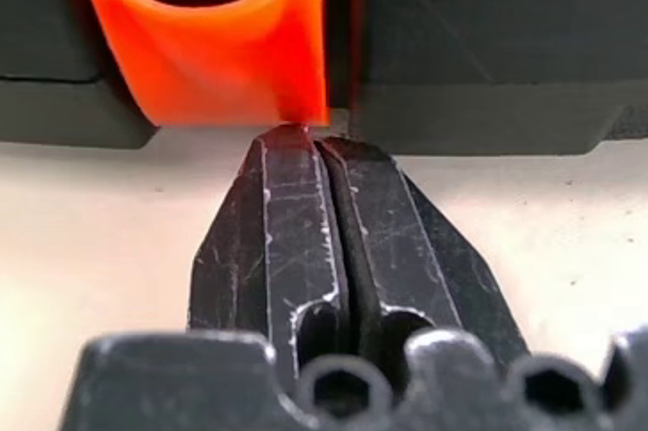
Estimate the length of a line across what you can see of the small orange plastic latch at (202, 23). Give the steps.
True size ≈ 2.6 cm
Opposite edges: (99, 26), (324, 20)
Apparent size = √((324 - 99)² + (26 - 20)²) = 225 px
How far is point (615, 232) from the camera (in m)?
0.11
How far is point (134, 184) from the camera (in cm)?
12.4
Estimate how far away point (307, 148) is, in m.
0.08
